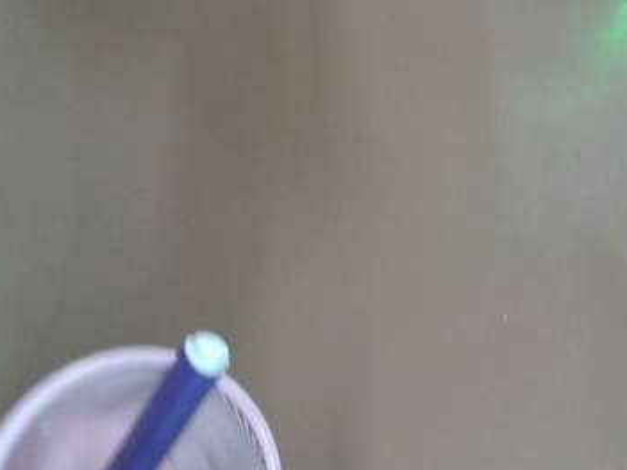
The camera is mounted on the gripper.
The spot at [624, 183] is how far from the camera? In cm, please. 57.5 centimeters
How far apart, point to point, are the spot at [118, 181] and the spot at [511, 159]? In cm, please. 29.0 centimeters
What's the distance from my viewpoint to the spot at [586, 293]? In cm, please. 49.7 centimeters
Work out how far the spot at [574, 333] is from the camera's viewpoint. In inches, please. 18.7 inches
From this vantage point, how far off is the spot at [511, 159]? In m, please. 0.512 meters
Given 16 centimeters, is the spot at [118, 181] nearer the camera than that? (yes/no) No
